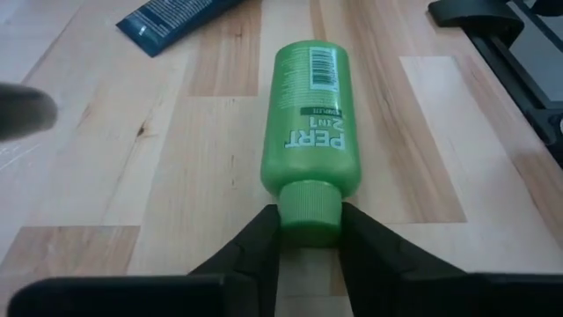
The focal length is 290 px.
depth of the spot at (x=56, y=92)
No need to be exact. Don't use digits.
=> one hundred fifty-five millimetres
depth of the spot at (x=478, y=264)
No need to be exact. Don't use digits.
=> one hundred six millimetres
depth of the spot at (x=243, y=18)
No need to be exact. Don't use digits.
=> two hundred three millimetres
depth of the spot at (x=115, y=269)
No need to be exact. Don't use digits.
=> one hundred three millimetres
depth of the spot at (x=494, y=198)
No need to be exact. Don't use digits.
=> one hundred twenty-three millimetres
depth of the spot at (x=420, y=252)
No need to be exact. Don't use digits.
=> sixty-seven millimetres
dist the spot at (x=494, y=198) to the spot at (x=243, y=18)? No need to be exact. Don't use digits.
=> one hundred eighty-seven millimetres
